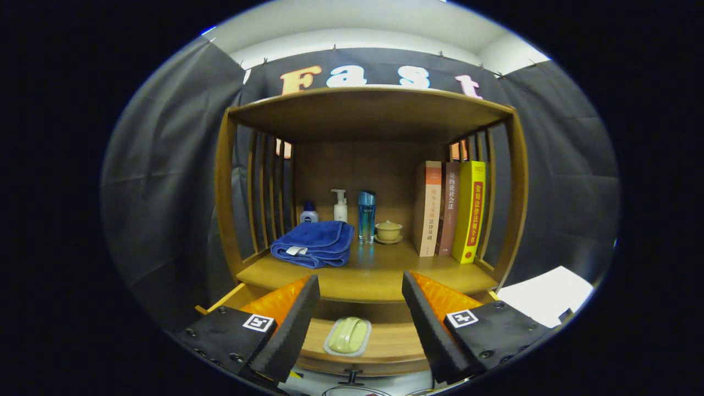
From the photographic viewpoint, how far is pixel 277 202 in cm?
50.6

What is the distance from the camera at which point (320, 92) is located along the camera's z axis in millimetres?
231

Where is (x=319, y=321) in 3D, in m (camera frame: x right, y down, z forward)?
(-0.079, 0.286, 0.303)

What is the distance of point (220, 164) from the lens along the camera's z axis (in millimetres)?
259

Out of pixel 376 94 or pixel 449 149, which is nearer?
pixel 376 94

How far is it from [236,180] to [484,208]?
44.79 inches

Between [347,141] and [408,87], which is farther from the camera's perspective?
[347,141]

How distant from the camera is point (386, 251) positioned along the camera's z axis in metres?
0.488

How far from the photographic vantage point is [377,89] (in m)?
0.225

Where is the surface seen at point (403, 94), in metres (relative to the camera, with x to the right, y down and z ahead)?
(0.078, -0.208, 0.235)

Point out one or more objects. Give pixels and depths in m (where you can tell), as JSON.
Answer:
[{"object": "white sheet", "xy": [546, 293]}, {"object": "countertop", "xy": [379, 278], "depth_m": 0.338}, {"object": "blue glass bottle", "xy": [366, 216]}, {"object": "small blue-capped bottle", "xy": [308, 213], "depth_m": 0.582}, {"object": "white pump bottle", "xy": [340, 206], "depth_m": 0.575}, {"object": "folded blue towel", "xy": [314, 242], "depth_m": 0.400}]

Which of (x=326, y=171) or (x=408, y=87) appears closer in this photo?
(x=408, y=87)

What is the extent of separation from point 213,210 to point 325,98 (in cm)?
90.5

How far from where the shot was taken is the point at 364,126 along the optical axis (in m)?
0.423

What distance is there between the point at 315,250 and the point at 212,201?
78.7 cm

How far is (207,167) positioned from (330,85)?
33.80 inches

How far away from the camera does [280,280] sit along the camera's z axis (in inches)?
12.13

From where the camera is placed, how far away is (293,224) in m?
0.611
